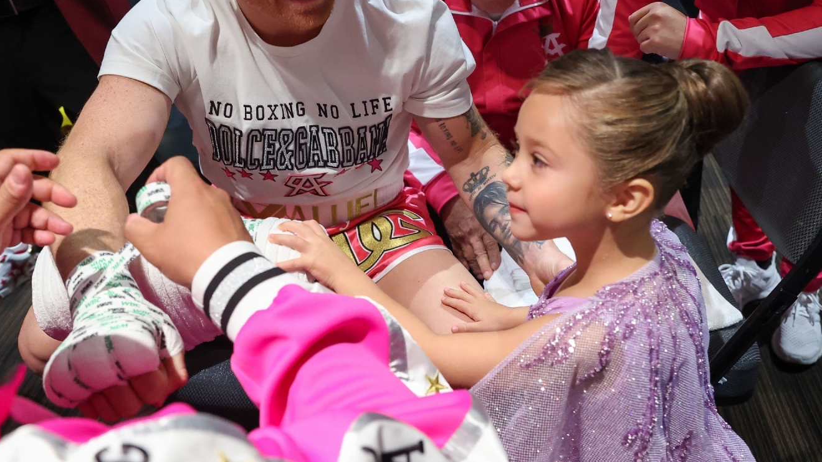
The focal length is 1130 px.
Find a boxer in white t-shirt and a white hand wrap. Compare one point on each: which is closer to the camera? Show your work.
Boxer in white t-shirt: at (283, 81), depth ≈ 165.1 cm
White hand wrap: at (107, 332), depth ≈ 123.7 cm
Comparison: 123.7 < 165.1
Closer: white hand wrap
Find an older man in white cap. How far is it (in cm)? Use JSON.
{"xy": [497, 7], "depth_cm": 201.9}
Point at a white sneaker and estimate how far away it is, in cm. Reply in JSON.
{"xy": [9, 273], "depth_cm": 240.8}
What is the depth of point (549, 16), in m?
2.064
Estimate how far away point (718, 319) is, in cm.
155.5
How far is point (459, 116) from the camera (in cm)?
169.6
